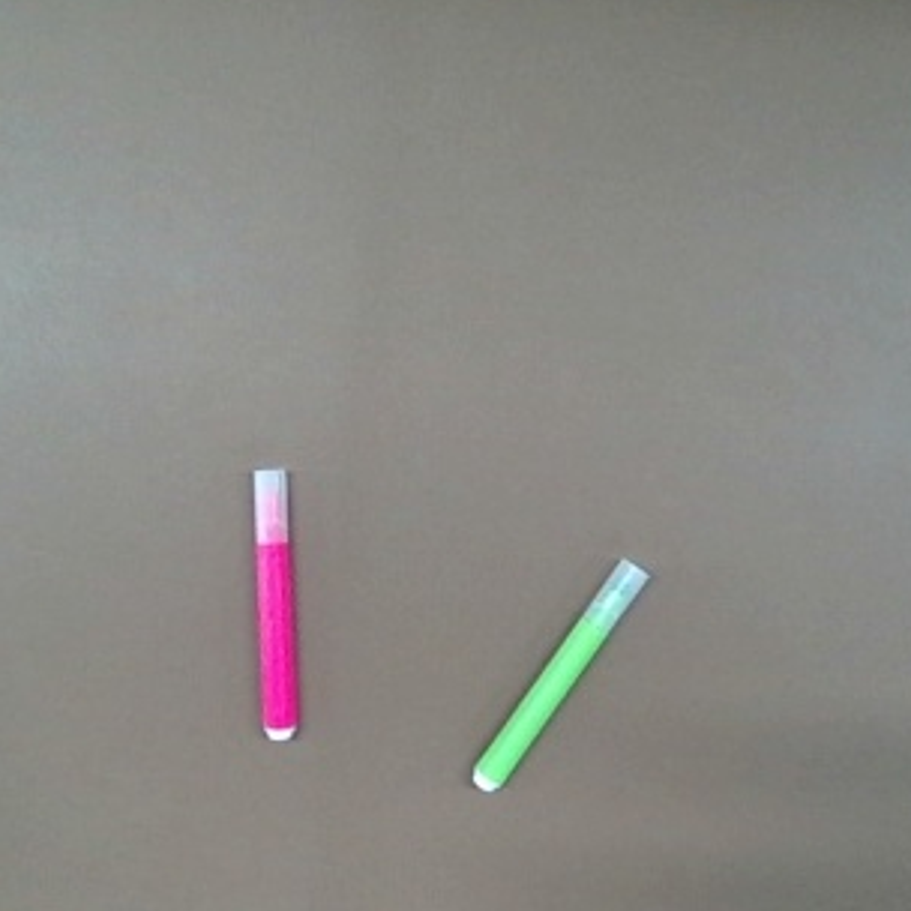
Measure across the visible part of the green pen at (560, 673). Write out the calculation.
Actual span ≈ 13.3 cm
Endpoints: (479, 788), (637, 566)
Span in pixels = sqrt((637 - 479)^2 + (788 - 566)^2) = 272 px
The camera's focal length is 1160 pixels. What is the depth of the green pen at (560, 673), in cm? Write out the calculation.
Depth = focal length * actual span / span in pixels = 1160 * 13.3 / 272 = 56.7 cm
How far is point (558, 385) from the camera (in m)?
0.552
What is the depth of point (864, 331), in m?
0.544
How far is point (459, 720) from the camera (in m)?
0.580
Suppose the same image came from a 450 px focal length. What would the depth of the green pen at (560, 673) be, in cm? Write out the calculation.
Depth = focal length * actual span / span in pixels = 450 * 13.3 / 272 = 22.0 cm
